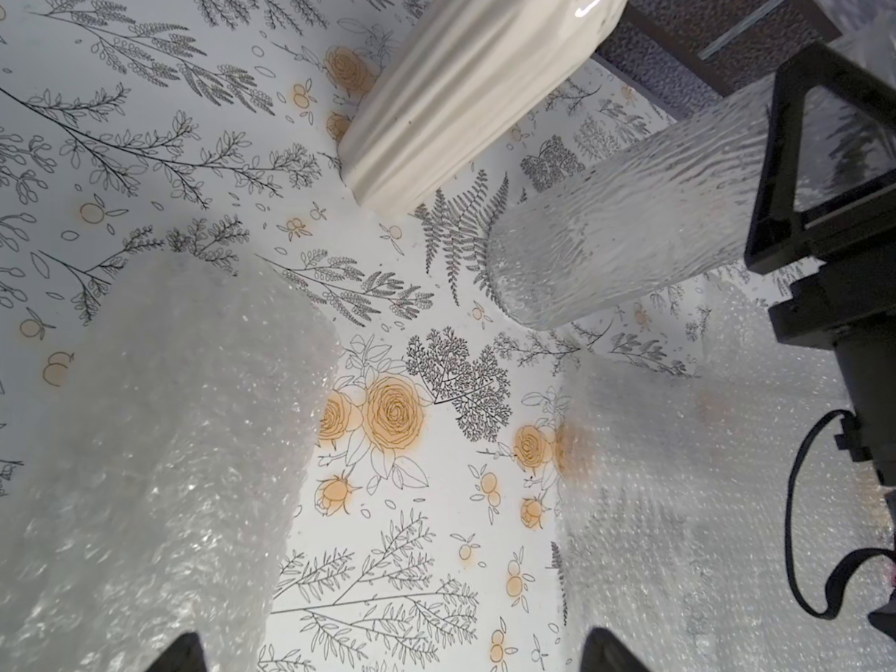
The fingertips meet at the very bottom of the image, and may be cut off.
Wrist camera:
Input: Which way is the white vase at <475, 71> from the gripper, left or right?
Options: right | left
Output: right
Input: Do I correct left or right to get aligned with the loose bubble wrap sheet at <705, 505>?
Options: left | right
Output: right
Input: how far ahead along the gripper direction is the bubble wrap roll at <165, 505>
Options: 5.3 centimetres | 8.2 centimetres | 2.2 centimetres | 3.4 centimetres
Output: 5.3 centimetres
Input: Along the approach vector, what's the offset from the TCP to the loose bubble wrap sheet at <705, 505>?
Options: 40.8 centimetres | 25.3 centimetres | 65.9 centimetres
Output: 25.3 centimetres
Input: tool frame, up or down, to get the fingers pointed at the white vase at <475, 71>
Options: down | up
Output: up
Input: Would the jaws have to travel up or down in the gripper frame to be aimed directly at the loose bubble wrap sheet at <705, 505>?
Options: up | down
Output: down
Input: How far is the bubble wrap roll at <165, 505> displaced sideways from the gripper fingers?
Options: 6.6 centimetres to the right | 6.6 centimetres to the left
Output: 6.6 centimetres to the left
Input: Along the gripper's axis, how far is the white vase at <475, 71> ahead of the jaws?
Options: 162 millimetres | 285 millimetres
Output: 162 millimetres
